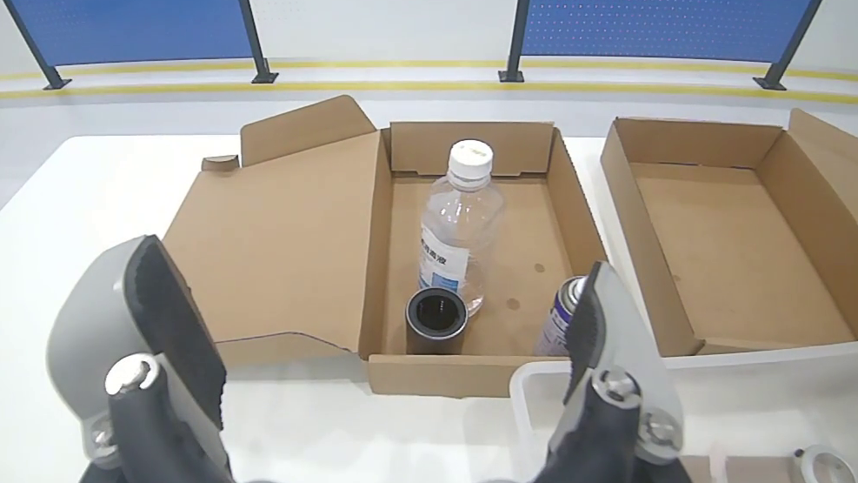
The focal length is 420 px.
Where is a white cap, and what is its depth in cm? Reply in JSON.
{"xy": [470, 157], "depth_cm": 28.9}
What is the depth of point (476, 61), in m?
2.366
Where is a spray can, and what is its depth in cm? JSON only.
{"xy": [551, 343], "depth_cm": 34.1}
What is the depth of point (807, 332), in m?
0.376
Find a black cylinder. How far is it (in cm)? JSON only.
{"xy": [435, 311], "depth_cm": 35.2}
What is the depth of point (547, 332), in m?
0.341
